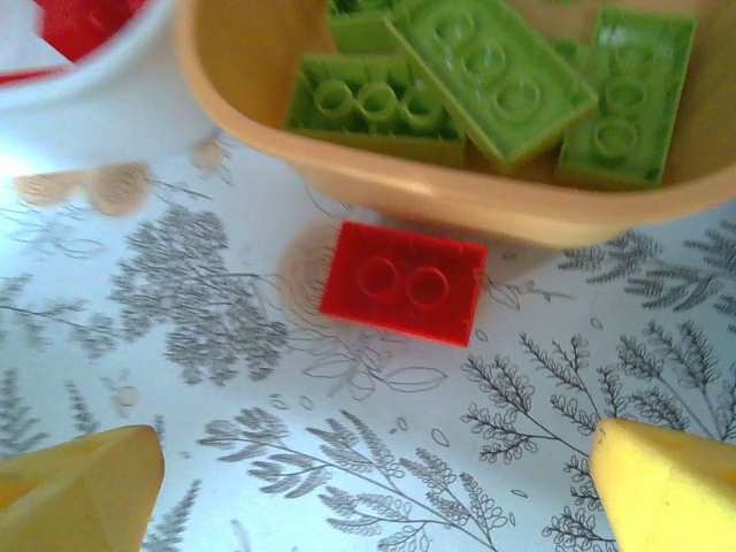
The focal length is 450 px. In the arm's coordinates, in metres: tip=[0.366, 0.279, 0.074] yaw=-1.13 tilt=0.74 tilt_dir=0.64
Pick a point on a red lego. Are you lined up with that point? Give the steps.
Red lego: pixel (405, 282)
Spot straight below the gripper: (408, 430)
Error right in the image: about 0.004 m
Error up in the image: about 0.046 m
Image right, in the arm's axes = (cos(yaw), sin(yaw)) = (cos(-1.13), sin(-1.13)) = (0.427, -0.904)
Image up, in the arm's axes = (-sin(yaw), cos(yaw)) = (0.904, 0.427)
Move = error right * image right + error up * image up = 0.004 * (0.427, -0.904) + 0.046 * (0.904, 0.427) = (0.043, 0.016) m
New position = tip + move = (0.366, 0.279) + (0.043, 0.016) = (0.409, 0.295) m
Length of the move = sqrt(0.043^2 + 0.016^2) = 0.046 m
Lined up (within 0.02 m)? 0.046 >= 0.02, so no
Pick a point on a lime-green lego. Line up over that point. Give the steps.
Lime-green lego: pixel (363, 102)
Spot straight below the gripper: (408, 430)
Error right in the image: about -0.008 m
Error up in the image: about 0.110 m
Image right, in the arm's axes = (cos(yaw), sin(yaw)) = (cos(-1.13), sin(-1.13)) = (0.427, -0.904)
Image up, in the arm's axes = (-sin(yaw), cos(yaw)) = (0.904, 0.427)
Move = error right * image right + error up * image up = -0.008 * (0.427, -0.904) + 0.110 * (0.904, 0.427) = (0.096, 0.054) m
New position = tip + move = (0.366, 0.279) + (0.096, 0.054) = (0.462, 0.333) m
Length of the move = sqrt(0.096^2 + 0.054^2) = 0.110 m
Lined up before the move (within 0.02 m)? 0.110 >= 0.02, so no
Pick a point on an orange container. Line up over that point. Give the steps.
Orange container: pixel (242, 46)
Spot straight below the gripper: (408, 430)
Error right in the image: about -0.042 m
Error up in the image: about 0.118 m
Image right, in the arm's axes = (cos(yaw), sin(yaw)) = (cos(-1.13), sin(-1.13)) = (0.427, -0.904)
Image up, in the arm's axes = (-sin(yaw), cos(yaw)) = (0.904, 0.427)
Move = error right * image right + error up * image up = -0.042 * (0.427, -0.904) + 0.118 * (0.904, 0.427) = (0.089, 0.088) m
New position = tip + move = (0.366, 0.279) + (0.089, 0.088) = (0.455, 0.367) m
Length of the move = sqrt(0.089^2 + 0.088^2) = 0.125 m
Lined up before the move (within 0.02 m)? 0.125 >= 0.02, so no
